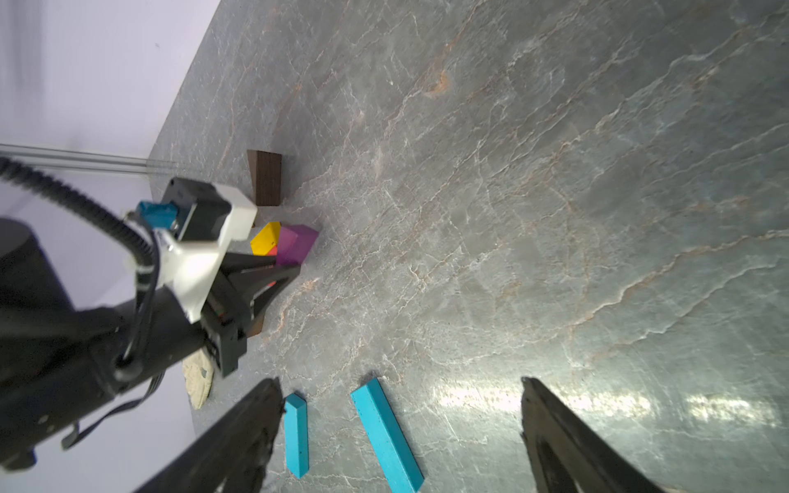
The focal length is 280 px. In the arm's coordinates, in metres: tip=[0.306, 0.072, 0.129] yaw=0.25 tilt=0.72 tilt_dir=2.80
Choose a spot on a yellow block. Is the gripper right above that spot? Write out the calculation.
Yellow block: pixel (264, 242)
Spot straight below the gripper: (500, 307)
Gap right in the image ≈ -0.283 m
Gap up in the image ≈ 0.028 m
Image right, in the arm's axes = (cos(yaw), sin(yaw)) = (cos(0.25), sin(0.25)) = (0.969, 0.247)
Image up, in the arm's axes = (-sin(yaw), cos(yaw)) = (-0.247, 0.969)
Move = gap right * image right + gap up * image up = -0.283 * (0.969, 0.247) + 0.028 * (-0.247, 0.969) = (-0.281, -0.043) m
Target = tip + move = (0.306, 0.072) + (-0.281, -0.043) = (0.025, 0.029) m
Length of the move = sqrt((-0.281)^2 + (-0.043)^2) = 0.284 m
Lined up (within 0.02 m)? 0.284 >= 0.02, so no
